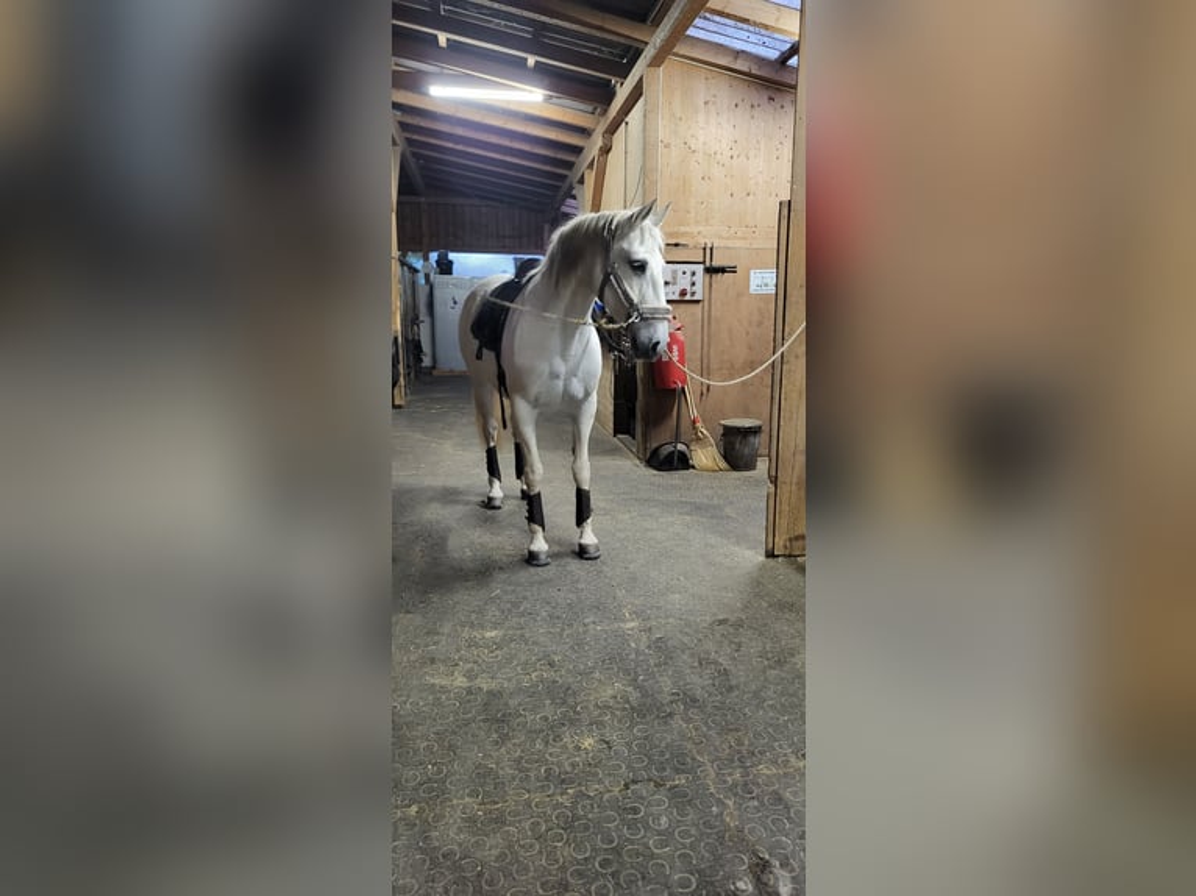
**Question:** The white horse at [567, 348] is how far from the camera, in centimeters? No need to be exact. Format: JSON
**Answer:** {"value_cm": 373}

